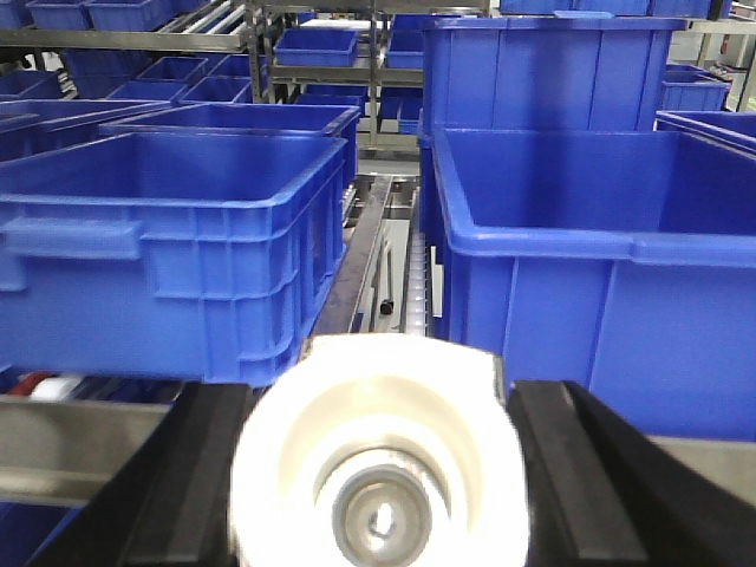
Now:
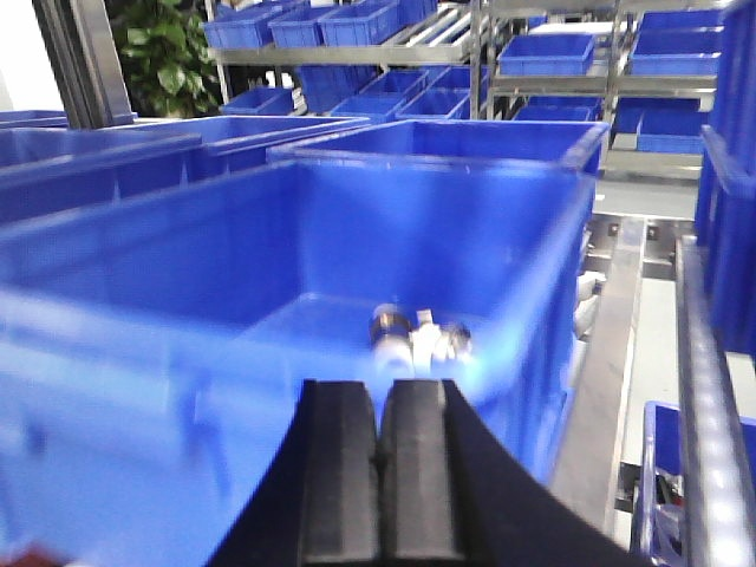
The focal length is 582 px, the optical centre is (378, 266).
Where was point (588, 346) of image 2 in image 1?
[349, 256]
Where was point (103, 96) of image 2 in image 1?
out of view
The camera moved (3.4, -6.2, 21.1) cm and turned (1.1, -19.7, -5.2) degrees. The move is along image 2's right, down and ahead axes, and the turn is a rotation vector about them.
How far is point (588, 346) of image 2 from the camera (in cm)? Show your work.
Same point in image 1: (349, 256)
Lens distortion: small
Without the rotation = (349, 256) rotated by (-1.1, 19.7, 5.2) degrees = (555, 274)
Disparity in y = 274 - 346 = -72 px
Pixels from centre = 274 - 266 = 8 px
Depth = (focal length * move down - pixels from centre * move ahead) / disparity = (582 * (-6.2) - 8 * 21.1) / (-72) = (-3608.4 - 168.8) / (-72) = -3777.2 / (-72) = 52.5 cm
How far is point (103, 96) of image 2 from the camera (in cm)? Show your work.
Same point in image 1: out of view, so can't triangulate
Estimated depth: about 100.2 cm
